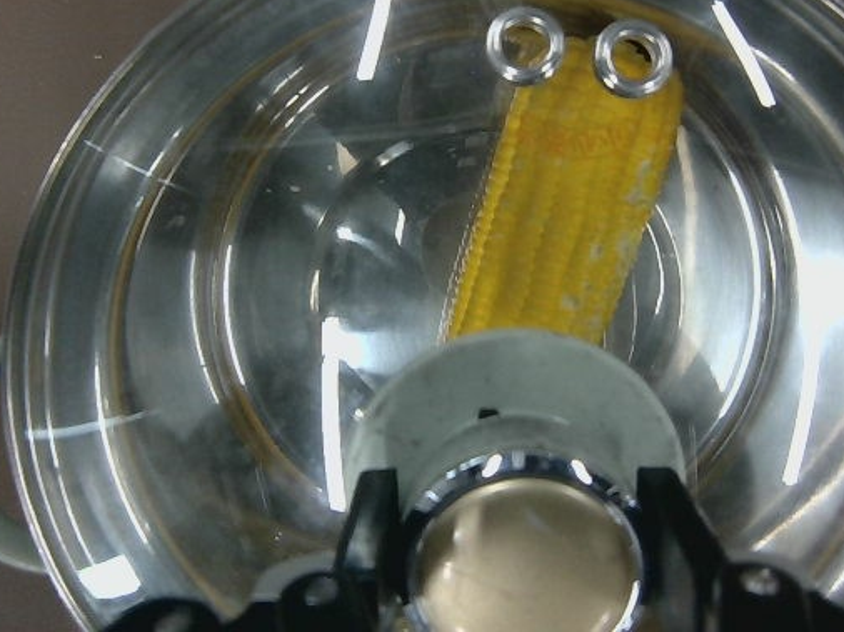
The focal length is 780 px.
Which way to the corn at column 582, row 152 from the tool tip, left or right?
right

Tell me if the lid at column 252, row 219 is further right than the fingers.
no

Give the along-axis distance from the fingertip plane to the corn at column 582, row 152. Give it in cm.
6.7 cm

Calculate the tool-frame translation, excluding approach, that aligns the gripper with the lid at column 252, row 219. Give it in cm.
7.6 cm to the left and 5.2 cm up

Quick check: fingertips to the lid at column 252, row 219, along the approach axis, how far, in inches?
3.5 in

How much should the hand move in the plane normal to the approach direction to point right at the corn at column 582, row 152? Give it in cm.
2.3 cm to the right and 7.3 cm up

